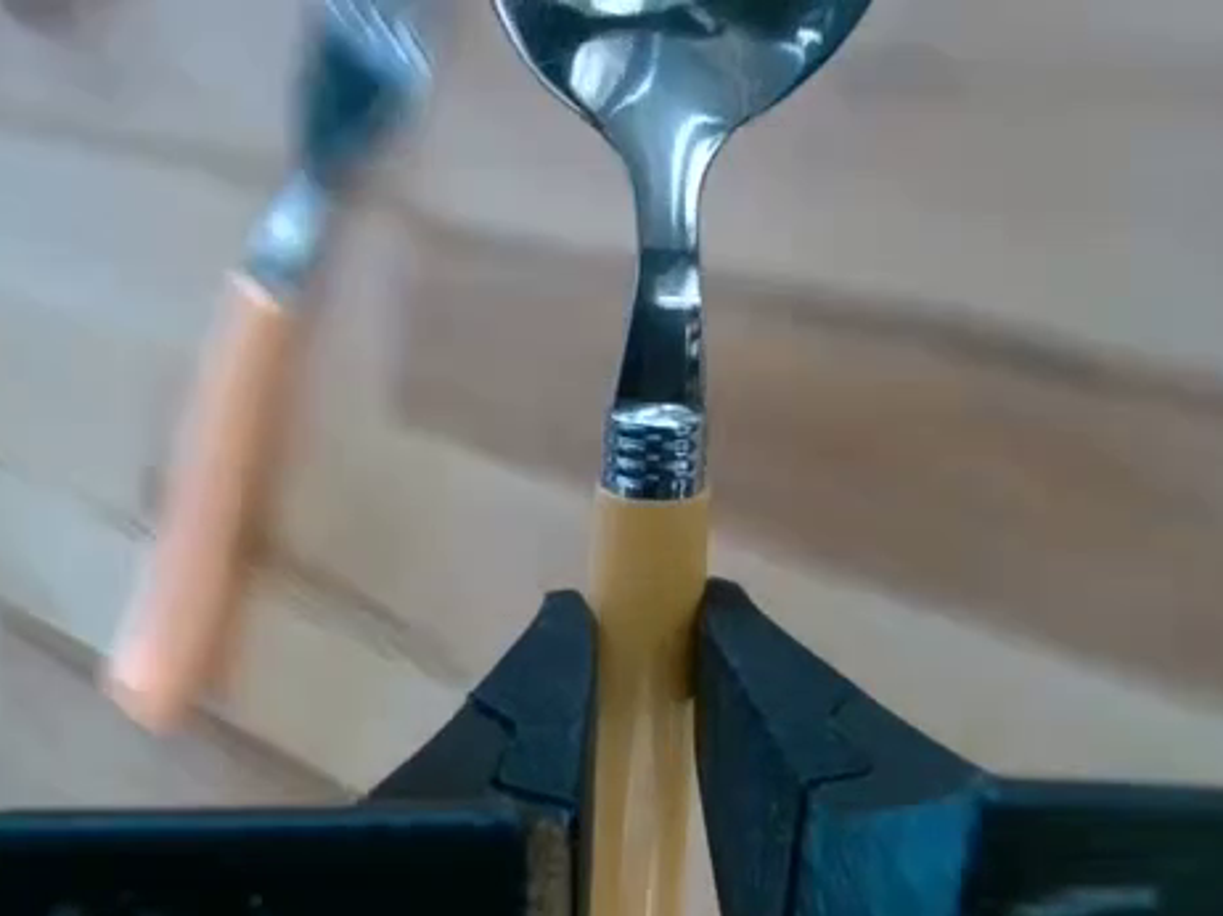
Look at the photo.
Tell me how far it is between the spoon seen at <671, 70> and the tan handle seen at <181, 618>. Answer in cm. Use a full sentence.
Taking depth into account, the spoon seen at <671, 70> and the tan handle seen at <181, 618> are 16.5 centimetres apart.

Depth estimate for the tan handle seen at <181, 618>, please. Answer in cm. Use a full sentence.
Along the camera's viewing axis, the tan handle seen at <181, 618> is 19.6 centimetres out.

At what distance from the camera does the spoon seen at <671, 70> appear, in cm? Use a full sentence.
In camera coordinates, the spoon seen at <671, 70> has a depth of 8.2 centimetres.

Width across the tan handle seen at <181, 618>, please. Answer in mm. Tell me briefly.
The tan handle seen at <181, 618> measures 25 millimetres across.

